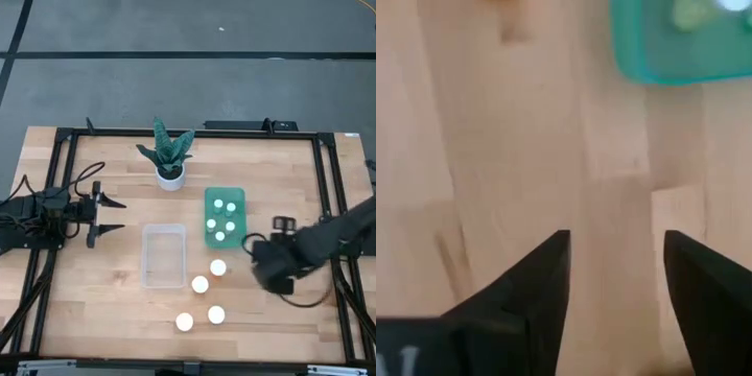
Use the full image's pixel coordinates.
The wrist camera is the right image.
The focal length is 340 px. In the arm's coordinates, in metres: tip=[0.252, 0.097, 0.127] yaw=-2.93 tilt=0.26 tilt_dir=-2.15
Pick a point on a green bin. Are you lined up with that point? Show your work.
Green bin: pixel (748, 40)
Going straight down, the gripper lands at: (569, 181)
Error right in the picture ~ 0.134 m
Error up in the picture ~ 0.100 m
Picture right, in the arm's axes = (cos(yaw), sin(yaw)) = (cos(-2.93), sin(-2.93)) = (-0.978, -0.210)
Picture up, in the arm's axes = (-sin(yaw), cos(yaw)) = (0.210, -0.978)
Move = error right * picture right + error up * picture up = 0.134 * (-0.978, -0.210) + 0.100 * (0.210, -0.978) = (-0.110, -0.126) m
Goal = tip + move = (0.252, 0.097) + (-0.110, -0.126) = (0.142, -0.029) m
Distance to move = sqrt((-0.110)**2 + (-0.126)**2) = 0.167 m
Lined up (within 0.02 m)? 0.167 >= 0.02, so no
